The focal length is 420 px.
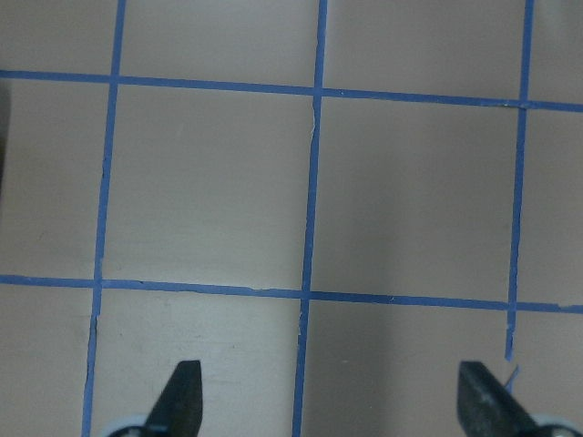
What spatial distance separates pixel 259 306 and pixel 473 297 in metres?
0.247

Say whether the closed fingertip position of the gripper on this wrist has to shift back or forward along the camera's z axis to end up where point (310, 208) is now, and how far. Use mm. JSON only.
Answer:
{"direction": "forward", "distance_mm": 325}

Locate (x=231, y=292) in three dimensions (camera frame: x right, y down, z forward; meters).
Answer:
(-0.073, 0.086, 0.482)

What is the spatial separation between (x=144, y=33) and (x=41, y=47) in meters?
0.119

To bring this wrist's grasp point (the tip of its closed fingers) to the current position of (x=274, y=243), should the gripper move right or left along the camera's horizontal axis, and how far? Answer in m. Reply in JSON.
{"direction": "left", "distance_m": 0.036}

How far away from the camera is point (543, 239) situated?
0.489 meters

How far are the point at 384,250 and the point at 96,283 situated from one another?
1.090ft

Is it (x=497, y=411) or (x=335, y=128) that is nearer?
(x=497, y=411)

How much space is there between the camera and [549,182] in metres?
0.489

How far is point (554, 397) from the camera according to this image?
0.487 meters

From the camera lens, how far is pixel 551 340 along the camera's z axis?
488 mm

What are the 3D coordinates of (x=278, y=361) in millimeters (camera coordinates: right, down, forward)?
(-20, 165, 482)

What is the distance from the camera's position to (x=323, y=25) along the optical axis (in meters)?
0.487

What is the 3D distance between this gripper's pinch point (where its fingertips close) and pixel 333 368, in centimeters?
34.4

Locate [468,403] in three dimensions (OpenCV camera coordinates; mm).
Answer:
(56, 60, 136)

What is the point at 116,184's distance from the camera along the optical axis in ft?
1.580

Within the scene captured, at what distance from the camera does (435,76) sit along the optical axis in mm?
488

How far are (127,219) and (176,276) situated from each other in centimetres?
8.5

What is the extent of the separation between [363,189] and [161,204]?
23.2 cm

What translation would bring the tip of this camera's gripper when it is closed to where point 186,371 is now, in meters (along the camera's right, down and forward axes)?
(-0.047, -0.009, -0.024)

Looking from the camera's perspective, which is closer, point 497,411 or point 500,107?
point 497,411

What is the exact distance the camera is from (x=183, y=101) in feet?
1.587

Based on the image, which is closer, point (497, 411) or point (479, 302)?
point (497, 411)

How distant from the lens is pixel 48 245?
1.572ft

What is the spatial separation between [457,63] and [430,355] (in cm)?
34.0
